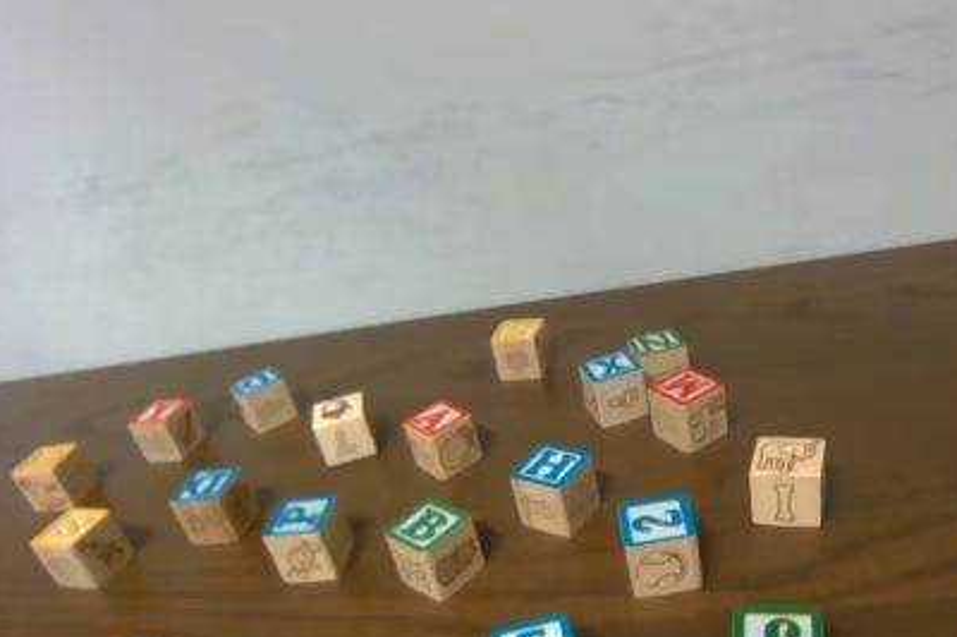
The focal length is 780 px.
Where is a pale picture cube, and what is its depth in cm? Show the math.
Location: (788, 487)
Opposite edges: (787, 439), (787, 525)
Span in the image = 525 - 439 = 86 px
True span: about 3.9 cm
Distance from the camera = focal length * true span / span in the image = 780 * 3.9 / 86 = 35.4 cm
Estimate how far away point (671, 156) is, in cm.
54.9
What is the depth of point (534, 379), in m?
0.51
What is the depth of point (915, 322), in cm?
48.0
